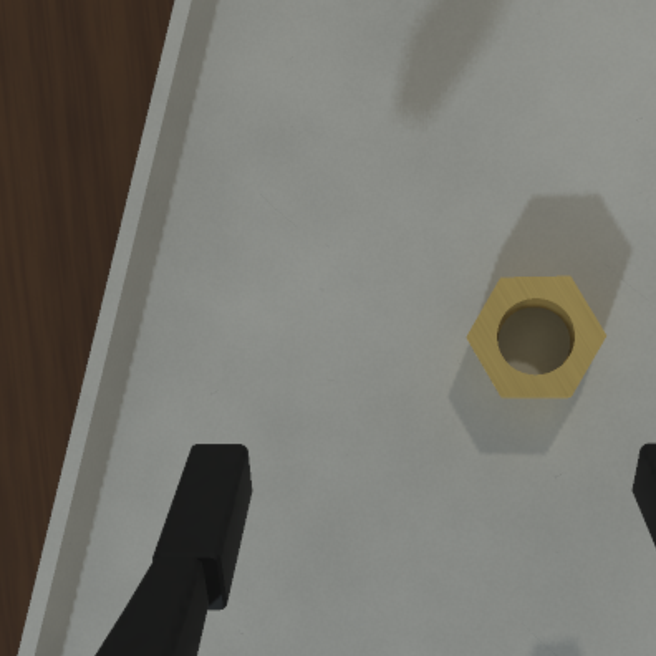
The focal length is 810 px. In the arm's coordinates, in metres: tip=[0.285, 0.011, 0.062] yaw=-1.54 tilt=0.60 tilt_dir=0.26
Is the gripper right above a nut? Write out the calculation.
Nut: pixel (552, 300)
Going straight down, the gripper lands at: (461, 455)
Offset right in the picture ≈ 0.020 m
Offset up in the picture ≈ 0.033 m
Picture right, in the arm's axes = (cos(yaw), sin(yaw)) = (cos(-1.54), sin(-1.54)) = (0.031, -1.000)
Picture up, in the arm's axes = (-sin(yaw), cos(yaw)) = (1.000, 0.031)
Move = offset right × picture right + offset up × picture up = 0.020 × (0.031, -1.000) + 0.033 × (1.000, 0.031) = (0.034, -0.019) m
New position = tip + move = (0.285, 0.011) + (0.034, -0.019) = (0.319, -0.008) m
Distance to move = √(0.034² + (-0.019)²) = 0.039 m
Lined up (within 0.02 m)? 0.039 ≥ 0.02, so no
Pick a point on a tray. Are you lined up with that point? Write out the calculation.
Tray: pixel (390, 441)
Going straight down, the gripper lands at: (461, 455)
Offset right in the picture ≈ -0.017 m
Offset up in the picture ≈ 0.003 m
Picture right, in the arm's axes = (cos(yaw), sin(yaw)) = (cos(-1.54), sin(-1.54)) = (0.031, -1.000)
Picture up, in the arm's axes = (-sin(yaw), cos(yaw)) = (1.000, 0.031)
Move = offset right × picture right + offset up × picture up = -0.017 × (0.031, -1.000) + 0.003 × (1.000, 0.031) = (0.002, 0.017) m
New position = tip + move = (0.285, 0.011) + (0.002, 0.017) = (0.287, 0.028) m
Distance to move = √(0.002² + 0.017²) = 0.017 m
Lined up (within 0.02 m)? 0.017 < 0.02, so yes
